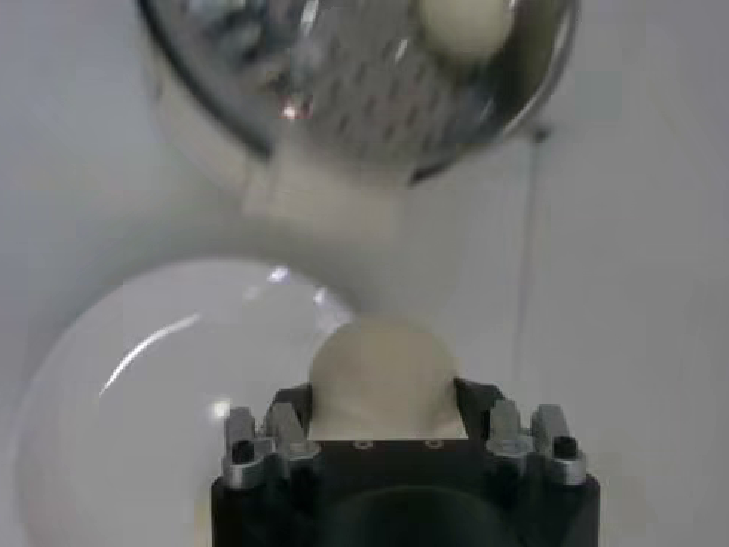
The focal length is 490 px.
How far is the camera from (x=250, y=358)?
0.446 metres

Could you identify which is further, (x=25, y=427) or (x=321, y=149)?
(x=25, y=427)

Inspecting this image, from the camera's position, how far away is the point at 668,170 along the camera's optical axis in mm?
455

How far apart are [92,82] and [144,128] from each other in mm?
53

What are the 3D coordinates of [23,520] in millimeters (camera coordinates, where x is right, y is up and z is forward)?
(-253, -183, 360)

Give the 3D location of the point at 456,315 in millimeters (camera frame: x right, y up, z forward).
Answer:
(101, -47, 540)

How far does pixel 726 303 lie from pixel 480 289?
230 millimetres

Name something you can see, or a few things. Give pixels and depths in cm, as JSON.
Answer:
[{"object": "steamer", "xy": [331, 103], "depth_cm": 34.2}]

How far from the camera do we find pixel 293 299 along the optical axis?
0.460 m

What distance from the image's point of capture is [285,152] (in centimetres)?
26.9

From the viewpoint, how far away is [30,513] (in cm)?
36.4

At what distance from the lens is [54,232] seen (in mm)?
395

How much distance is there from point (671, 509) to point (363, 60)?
1.406 ft

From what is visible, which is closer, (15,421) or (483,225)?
(15,421)

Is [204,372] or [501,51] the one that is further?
[204,372]

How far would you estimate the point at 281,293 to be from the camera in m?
0.455

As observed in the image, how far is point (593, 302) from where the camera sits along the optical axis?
503 mm

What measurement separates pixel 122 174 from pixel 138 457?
237 millimetres
